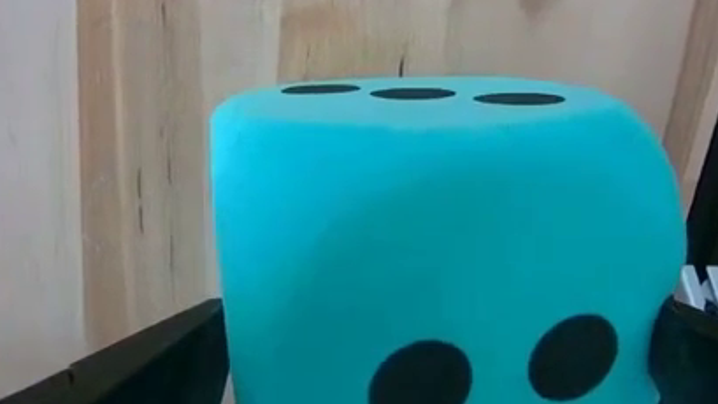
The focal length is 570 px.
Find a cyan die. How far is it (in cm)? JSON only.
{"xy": [452, 222], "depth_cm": 7.9}
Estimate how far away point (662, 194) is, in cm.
9.3
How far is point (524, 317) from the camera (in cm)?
8.8
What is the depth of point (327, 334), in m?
0.081
